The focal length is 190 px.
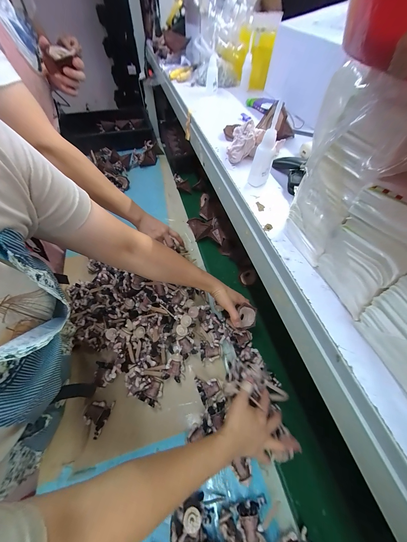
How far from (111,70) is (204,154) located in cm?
259.3

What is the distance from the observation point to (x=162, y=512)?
0.801 ft

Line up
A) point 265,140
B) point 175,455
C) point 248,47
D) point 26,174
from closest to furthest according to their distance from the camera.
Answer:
point 26,174 < point 265,140 < point 175,455 < point 248,47

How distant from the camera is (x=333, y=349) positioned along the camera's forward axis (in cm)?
16.3

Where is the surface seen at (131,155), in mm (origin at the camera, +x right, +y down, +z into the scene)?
(-349, -567, 941)

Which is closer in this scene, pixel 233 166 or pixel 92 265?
pixel 233 166

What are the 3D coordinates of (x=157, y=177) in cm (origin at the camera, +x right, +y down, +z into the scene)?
(-22.3, -45.5, 94.0)

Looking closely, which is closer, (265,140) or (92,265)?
(265,140)

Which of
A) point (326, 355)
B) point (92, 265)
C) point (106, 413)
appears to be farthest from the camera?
point (92, 265)

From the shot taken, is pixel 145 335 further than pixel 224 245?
No

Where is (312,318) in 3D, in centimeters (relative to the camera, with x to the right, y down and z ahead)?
(10.1, 4.4, 17.9)

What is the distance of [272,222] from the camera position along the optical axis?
0.237 meters

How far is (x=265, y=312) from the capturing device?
578 mm

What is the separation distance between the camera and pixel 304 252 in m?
0.209

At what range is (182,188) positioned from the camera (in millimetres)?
868

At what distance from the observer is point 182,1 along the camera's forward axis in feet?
2.000

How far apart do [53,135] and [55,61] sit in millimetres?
214

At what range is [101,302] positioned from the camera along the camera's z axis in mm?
516

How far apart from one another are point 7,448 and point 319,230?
38.8cm

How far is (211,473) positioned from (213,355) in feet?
0.680

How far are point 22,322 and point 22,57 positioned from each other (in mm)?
552

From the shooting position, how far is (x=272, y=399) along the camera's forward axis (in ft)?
1.412

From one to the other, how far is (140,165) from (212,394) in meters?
1.030
